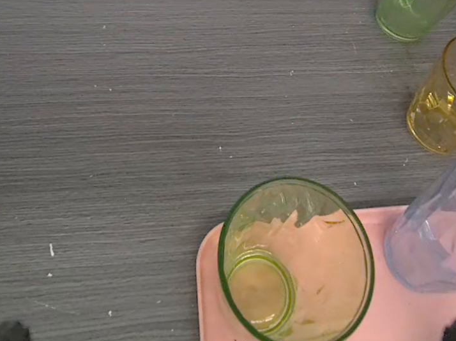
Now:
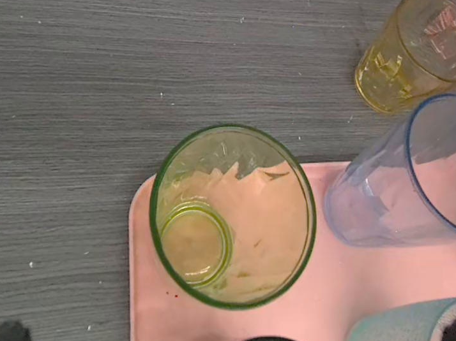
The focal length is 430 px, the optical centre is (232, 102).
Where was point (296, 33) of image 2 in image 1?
[345, 81]
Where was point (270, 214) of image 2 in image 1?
[330, 261]
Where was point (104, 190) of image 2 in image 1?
[172, 241]
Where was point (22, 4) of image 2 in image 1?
[94, 74]
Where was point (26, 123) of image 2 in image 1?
[101, 181]
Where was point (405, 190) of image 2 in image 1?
out of view
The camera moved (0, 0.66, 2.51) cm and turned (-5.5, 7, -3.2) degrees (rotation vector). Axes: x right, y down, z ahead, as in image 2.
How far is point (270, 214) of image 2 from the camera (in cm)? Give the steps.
Match in image 1: (330, 261)
Lens distortion: small, but non-square pixels can throw off triangulation
Depth ~ 26.2 cm
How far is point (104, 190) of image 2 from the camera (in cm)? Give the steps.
Match in image 1: (172, 241)
Lens distortion: small, but non-square pixels can throw off triangulation
Depth ~ 33.3 cm
